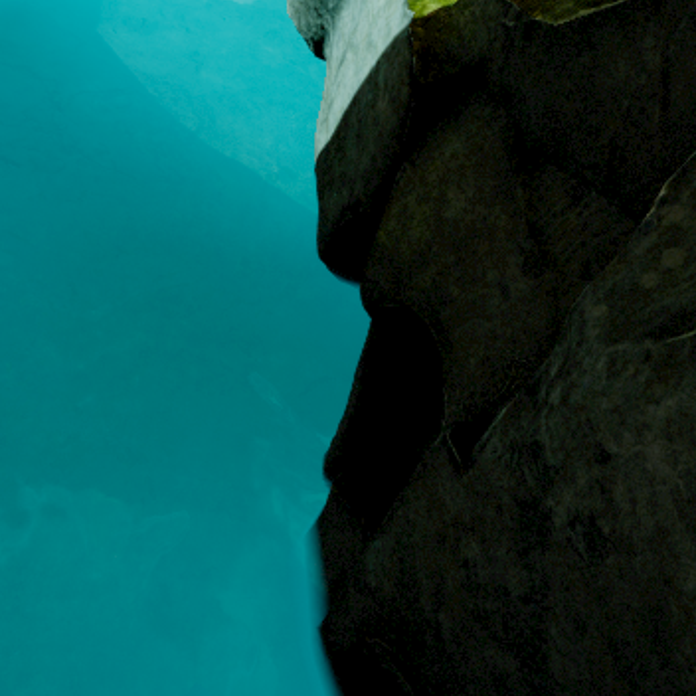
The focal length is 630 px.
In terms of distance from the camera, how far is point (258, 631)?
423cm

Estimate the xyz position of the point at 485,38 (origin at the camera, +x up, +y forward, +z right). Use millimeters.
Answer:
(1462, 2938, 635)

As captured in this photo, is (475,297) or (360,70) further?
(360,70)

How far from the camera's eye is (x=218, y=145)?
680cm

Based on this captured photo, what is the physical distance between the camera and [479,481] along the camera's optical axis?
7.48ft

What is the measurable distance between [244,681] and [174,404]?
189 cm

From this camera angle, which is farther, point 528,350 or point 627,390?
point 528,350

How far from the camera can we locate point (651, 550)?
1.59m

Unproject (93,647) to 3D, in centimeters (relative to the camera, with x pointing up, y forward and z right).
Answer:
(-176, 387, -154)

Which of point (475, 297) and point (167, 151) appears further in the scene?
point (167, 151)

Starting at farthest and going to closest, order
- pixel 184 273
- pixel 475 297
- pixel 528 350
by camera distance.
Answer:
1. pixel 184 273
2. pixel 475 297
3. pixel 528 350

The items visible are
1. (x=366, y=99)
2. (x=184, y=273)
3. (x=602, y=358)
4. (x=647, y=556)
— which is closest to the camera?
(x=647, y=556)

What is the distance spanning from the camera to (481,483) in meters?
2.27

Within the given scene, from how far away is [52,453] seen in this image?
4386 mm

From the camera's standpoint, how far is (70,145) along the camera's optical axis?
5927 millimetres

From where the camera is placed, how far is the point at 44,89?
6182 mm

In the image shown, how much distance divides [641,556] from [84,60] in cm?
763

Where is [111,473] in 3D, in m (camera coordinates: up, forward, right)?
(-0.88, 4.45, -1.70)

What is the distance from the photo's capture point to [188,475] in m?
4.63

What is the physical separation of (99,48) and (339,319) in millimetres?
4807

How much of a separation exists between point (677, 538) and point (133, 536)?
3.58m

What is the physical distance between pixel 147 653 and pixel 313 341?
2.69m

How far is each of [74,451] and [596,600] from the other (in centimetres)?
371
